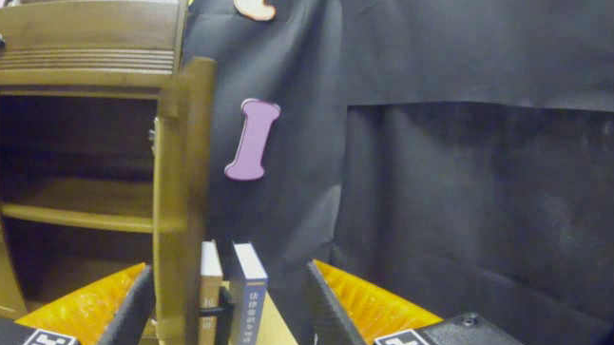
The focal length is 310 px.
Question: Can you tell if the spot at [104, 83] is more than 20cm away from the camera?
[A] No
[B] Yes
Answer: [B]

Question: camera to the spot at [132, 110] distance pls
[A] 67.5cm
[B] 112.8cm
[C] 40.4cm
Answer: [A]

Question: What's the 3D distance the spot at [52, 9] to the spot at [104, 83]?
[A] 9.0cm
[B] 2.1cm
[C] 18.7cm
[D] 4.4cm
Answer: [C]

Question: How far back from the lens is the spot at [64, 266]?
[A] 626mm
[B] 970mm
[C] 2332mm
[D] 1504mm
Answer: [A]

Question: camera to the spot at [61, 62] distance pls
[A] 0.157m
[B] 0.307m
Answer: [B]

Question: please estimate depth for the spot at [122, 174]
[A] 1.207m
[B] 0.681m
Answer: [B]

